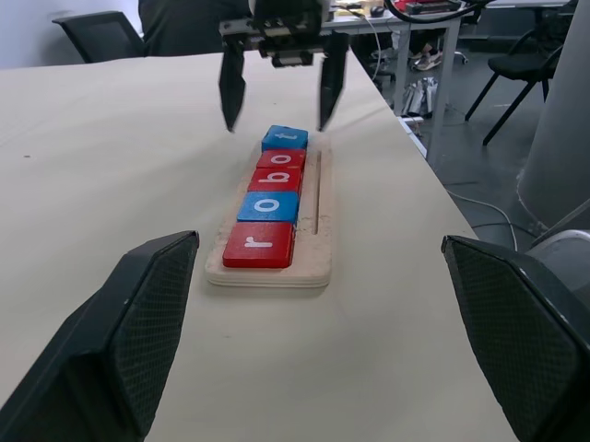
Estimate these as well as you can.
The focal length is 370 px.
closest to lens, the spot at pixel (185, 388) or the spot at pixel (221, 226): spot at pixel (185, 388)
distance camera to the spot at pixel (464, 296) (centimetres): 9.2
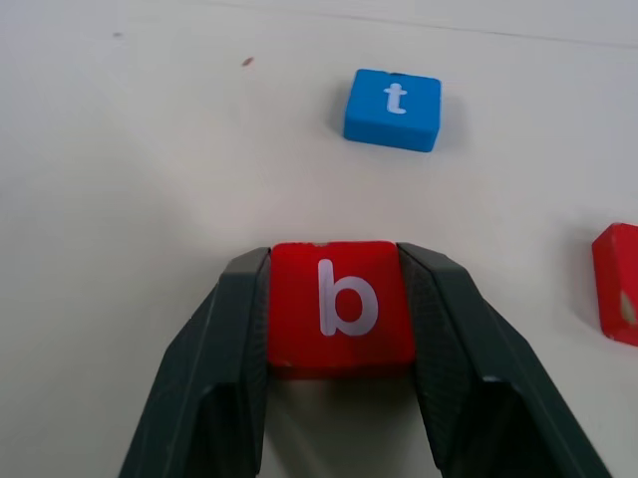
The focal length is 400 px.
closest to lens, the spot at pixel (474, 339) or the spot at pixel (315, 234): spot at pixel (474, 339)
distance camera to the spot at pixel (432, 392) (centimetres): 7.3
